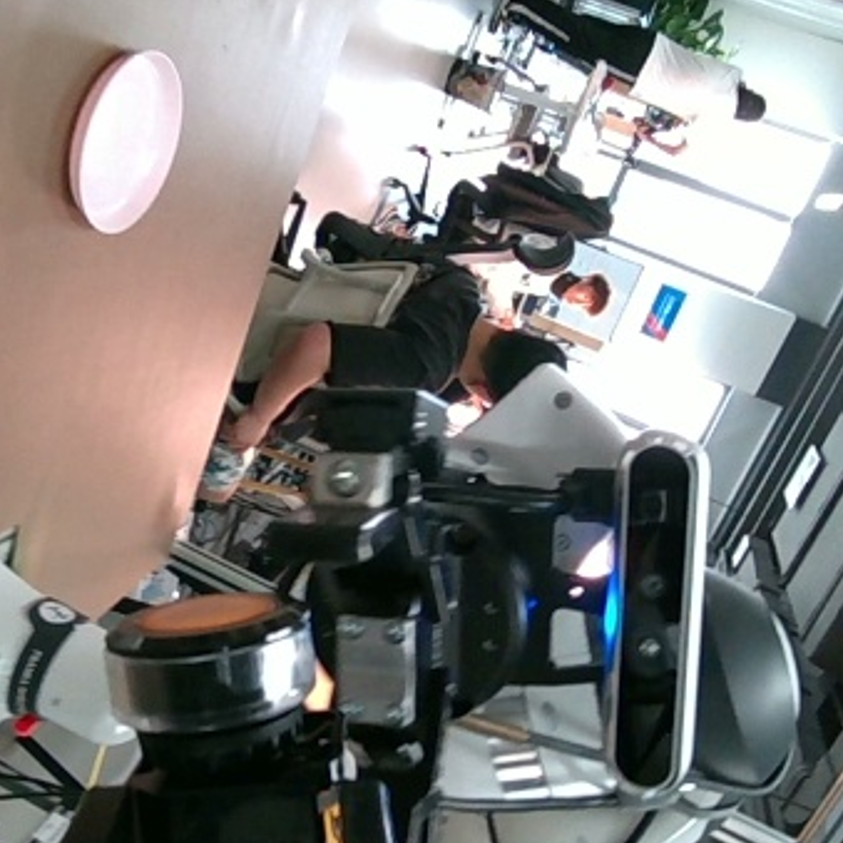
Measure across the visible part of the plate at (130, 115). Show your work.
Real size: about 18.4 cm
Edge pixels: (102, 232), (147, 51)
Size in pixels = sqrt((147 - 102)^2 + (232 - 51)^2) = 187 px
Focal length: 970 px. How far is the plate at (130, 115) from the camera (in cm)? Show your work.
Depth = focal length * real size / size in pixels = 970 * 18.4 / 187 = 95.4 cm
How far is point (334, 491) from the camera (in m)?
0.298
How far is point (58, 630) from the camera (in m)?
1.028
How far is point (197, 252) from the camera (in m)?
1.287
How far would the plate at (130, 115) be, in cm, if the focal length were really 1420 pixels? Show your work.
Depth = focal length * real size / size in pixels = 1420 * 18.4 / 187 = 139.7 cm
